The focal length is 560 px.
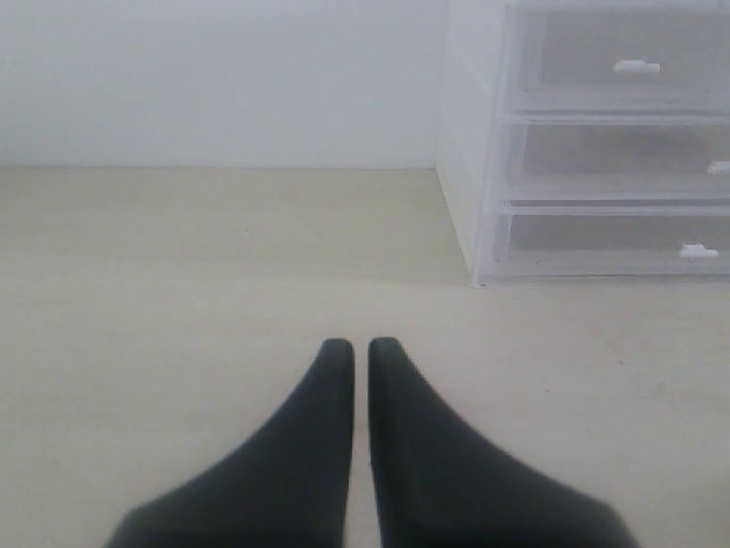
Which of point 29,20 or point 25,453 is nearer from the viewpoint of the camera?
point 25,453

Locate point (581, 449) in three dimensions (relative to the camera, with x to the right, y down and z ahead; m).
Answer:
(0.127, 0.103, 0.340)

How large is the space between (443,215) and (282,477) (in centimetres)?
53.1

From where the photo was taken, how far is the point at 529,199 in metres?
0.442

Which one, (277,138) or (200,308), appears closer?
(200,308)

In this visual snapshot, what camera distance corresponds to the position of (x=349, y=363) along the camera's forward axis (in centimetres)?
10.2

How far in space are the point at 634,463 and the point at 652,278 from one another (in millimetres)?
206

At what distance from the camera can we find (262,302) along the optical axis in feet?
1.495

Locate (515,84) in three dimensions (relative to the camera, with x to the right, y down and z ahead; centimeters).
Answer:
(10.7, -13.4, 39.7)

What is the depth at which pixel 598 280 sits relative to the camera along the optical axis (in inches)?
19.08

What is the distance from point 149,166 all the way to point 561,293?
0.489 meters

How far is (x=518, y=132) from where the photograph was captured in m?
0.415

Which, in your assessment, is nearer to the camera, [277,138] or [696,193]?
[696,193]

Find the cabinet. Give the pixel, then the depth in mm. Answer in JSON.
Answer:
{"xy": [480, 170], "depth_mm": 443}

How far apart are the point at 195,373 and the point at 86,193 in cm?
33.6

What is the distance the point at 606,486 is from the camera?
32.0cm

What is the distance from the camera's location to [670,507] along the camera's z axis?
1.017 ft

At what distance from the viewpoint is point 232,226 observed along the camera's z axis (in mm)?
561
